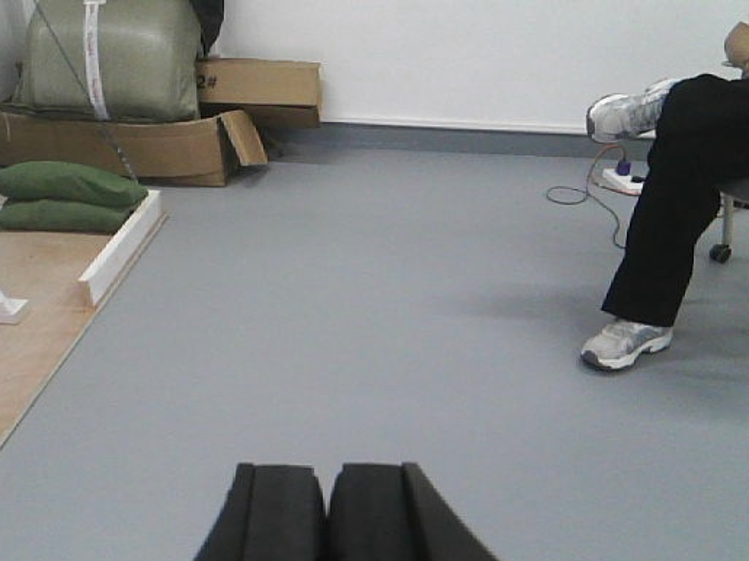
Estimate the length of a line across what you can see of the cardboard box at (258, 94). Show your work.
True size: about 24.9 cm
Edge pixels: (258, 60), (258, 125)
Apparent size = 125 - 60 = 65 px
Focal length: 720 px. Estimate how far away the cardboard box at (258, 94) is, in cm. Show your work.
Distance from the camera = focal length * true size / apparent size = 720 * 24.9 / 65 = 275.8 cm
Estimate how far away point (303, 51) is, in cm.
302.9
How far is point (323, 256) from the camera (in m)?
2.295
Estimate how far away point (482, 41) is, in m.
2.922
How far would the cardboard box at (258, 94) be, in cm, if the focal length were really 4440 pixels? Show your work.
Distance from the camera = focal length * true size / apparent size = 4440 * 24.9 / 65 = 1700.9 cm
